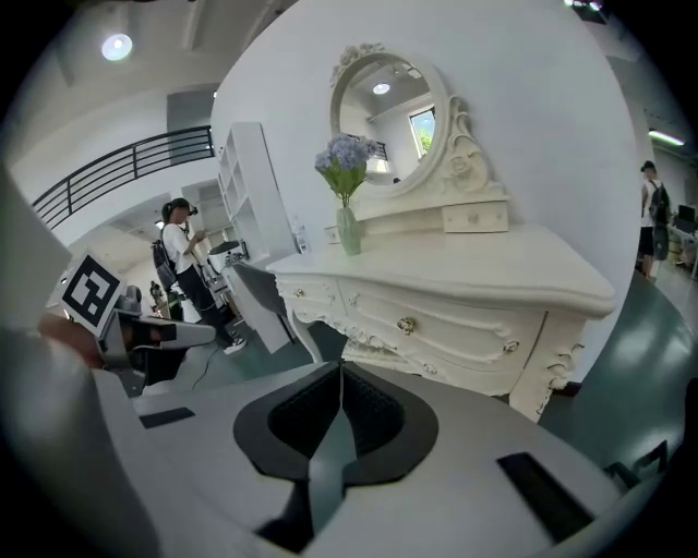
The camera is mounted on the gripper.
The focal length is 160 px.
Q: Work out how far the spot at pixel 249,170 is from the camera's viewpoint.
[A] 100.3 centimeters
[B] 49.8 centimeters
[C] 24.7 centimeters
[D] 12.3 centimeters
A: [A] 100.3 centimeters
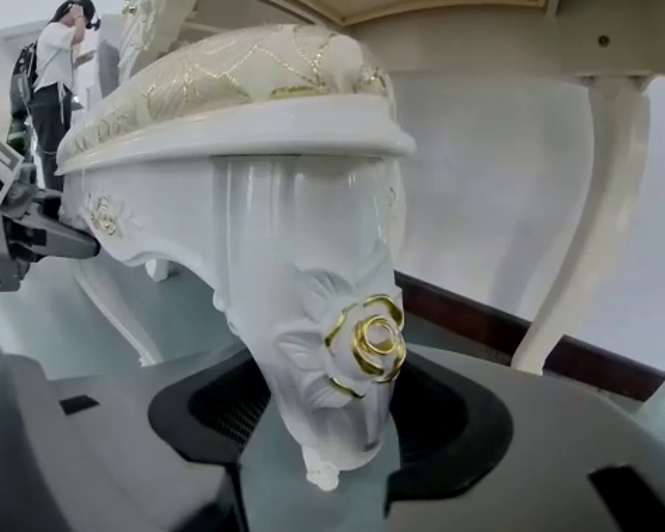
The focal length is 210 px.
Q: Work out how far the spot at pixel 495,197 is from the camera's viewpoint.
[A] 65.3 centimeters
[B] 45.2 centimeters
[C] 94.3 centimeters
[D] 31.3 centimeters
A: [D] 31.3 centimeters
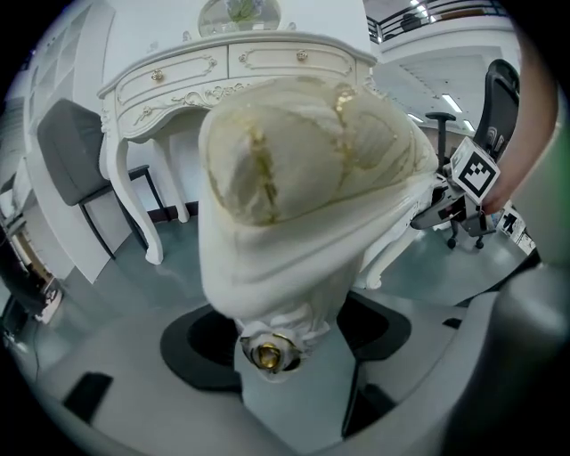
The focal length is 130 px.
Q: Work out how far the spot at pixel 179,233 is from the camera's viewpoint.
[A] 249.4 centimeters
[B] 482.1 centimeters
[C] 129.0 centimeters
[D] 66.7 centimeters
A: [D] 66.7 centimeters
